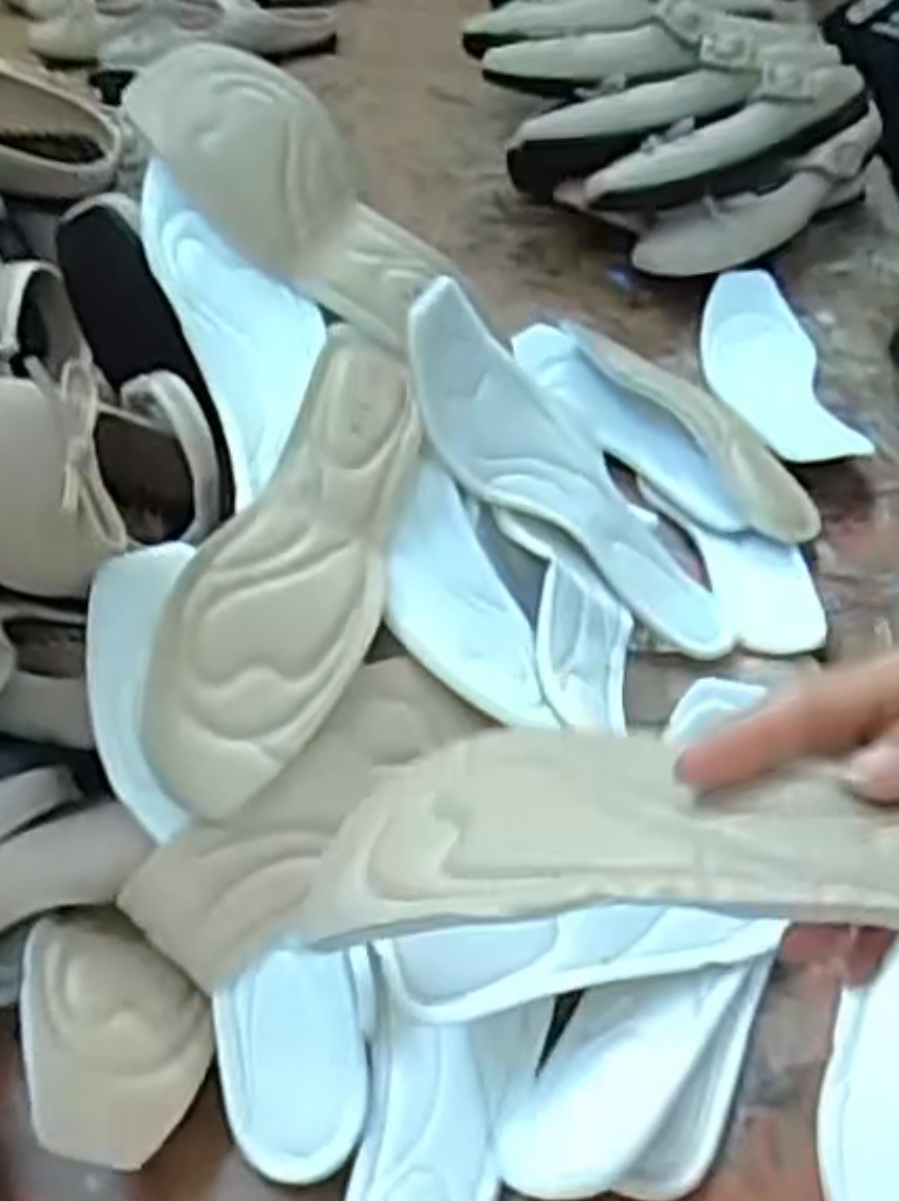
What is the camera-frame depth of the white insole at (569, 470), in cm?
60.3
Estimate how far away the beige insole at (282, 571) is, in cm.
52.1
